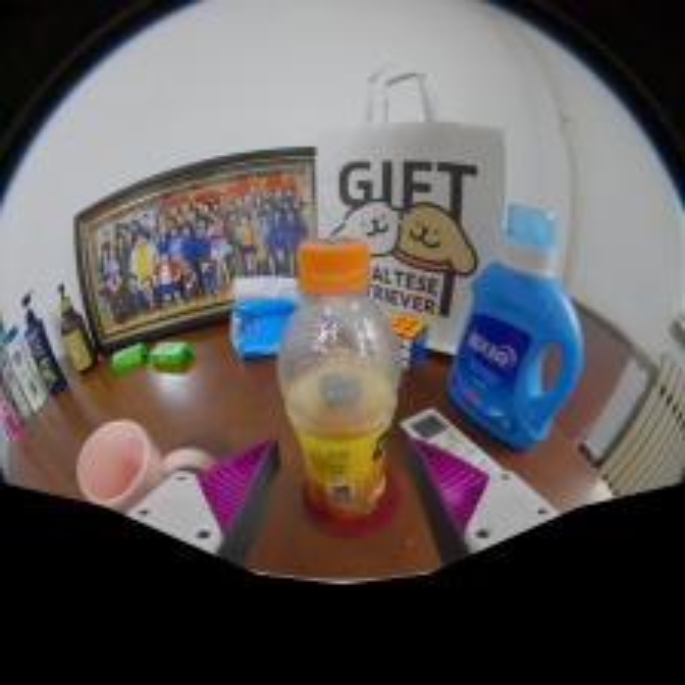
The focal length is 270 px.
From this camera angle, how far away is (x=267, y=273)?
1.769 feet

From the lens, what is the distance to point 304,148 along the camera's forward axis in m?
0.445

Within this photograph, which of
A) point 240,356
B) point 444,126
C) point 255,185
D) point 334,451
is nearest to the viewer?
point 334,451

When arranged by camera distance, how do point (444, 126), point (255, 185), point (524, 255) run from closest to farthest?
point (524, 255), point (444, 126), point (255, 185)

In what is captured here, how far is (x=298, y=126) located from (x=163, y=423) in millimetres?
654

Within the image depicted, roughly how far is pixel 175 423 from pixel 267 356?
0.182 m

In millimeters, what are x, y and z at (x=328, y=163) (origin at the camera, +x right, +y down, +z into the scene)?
(-25, -291, 367)

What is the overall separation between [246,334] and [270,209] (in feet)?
0.924

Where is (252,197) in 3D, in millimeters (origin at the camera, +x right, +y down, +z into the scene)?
(-190, -297, 471)

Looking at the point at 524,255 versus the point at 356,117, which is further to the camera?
the point at 356,117

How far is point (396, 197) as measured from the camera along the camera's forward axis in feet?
1.097

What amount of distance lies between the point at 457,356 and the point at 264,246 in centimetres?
42.8

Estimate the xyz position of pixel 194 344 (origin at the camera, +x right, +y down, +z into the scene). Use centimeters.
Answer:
(-29.5, 0.6, 46.7)

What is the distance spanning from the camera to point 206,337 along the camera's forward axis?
1.589ft

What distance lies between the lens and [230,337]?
476 mm

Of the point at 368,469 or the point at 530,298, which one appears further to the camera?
the point at 530,298

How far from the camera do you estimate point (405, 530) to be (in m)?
0.186

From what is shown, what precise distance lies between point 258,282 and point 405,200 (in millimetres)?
247

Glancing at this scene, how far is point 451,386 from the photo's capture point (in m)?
0.321

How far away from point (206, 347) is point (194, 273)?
0.161 metres

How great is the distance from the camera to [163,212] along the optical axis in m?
0.409

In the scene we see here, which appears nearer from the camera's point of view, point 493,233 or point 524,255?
point 524,255

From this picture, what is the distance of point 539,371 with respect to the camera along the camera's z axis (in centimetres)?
23.5
